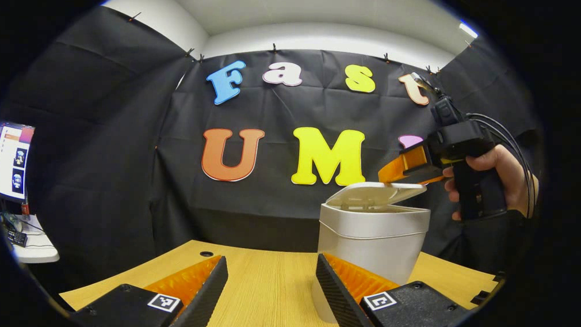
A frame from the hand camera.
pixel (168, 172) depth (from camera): 75 centimeters
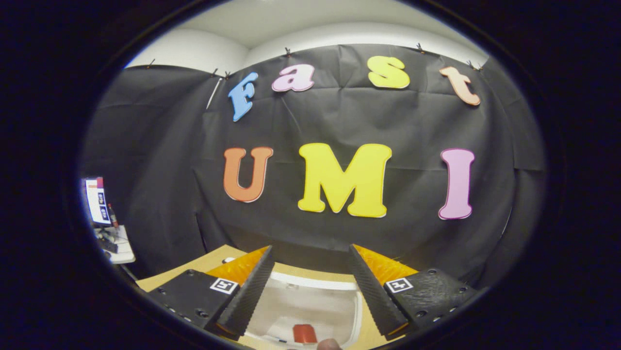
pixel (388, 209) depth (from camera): 49 centimeters
